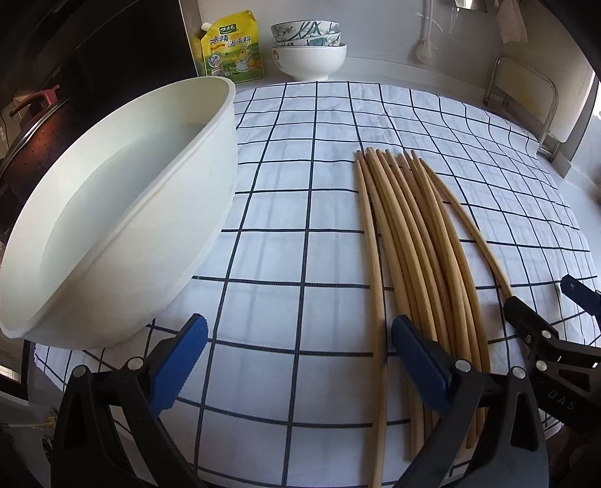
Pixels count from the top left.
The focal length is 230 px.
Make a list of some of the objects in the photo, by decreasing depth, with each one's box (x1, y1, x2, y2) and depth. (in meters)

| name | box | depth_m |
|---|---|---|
| white bowl | [272, 44, 347, 81] | 0.284 |
| wooden chopstick | [356, 161, 387, 488] | 0.101 |

